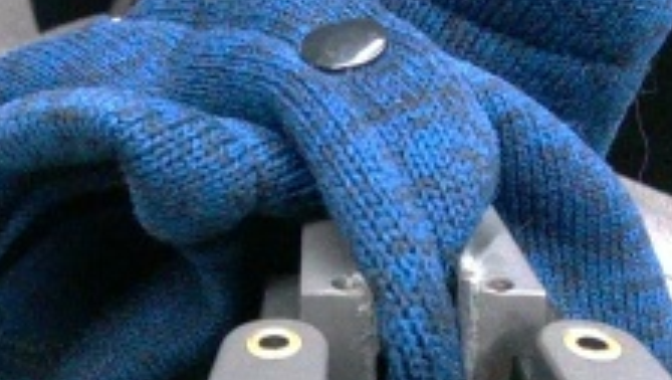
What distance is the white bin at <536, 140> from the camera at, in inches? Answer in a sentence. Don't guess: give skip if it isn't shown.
skip

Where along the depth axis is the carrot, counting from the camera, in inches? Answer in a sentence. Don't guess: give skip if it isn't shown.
skip

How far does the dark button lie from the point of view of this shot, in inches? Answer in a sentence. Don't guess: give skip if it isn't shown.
The distance from the camera to the dark button comes out to 3.8 in.

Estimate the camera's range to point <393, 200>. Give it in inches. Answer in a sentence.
By my estimate, point <393, 200> is 3.3 in from the camera.

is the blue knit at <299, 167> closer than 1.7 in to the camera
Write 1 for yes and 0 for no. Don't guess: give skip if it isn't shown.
0

